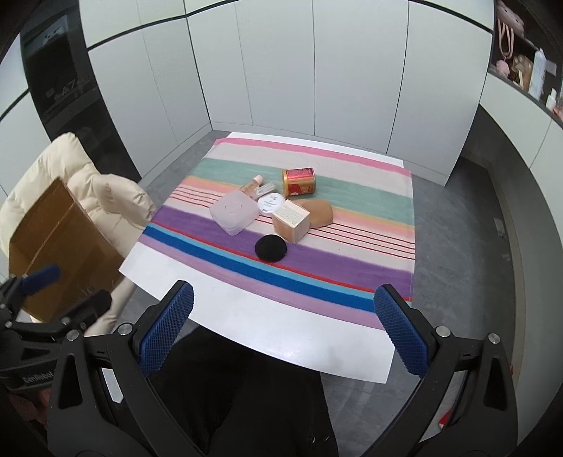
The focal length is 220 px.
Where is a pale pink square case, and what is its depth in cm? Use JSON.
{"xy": [233, 211], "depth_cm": 41.1}
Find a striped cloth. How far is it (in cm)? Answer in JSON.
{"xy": [369, 204], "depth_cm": 43.5}
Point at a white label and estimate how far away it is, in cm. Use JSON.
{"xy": [291, 221], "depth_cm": 35.6}
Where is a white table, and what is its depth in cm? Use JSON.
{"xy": [246, 316], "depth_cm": 31.1}
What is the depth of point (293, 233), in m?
0.362
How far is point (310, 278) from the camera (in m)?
0.344
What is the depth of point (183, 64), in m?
1.099
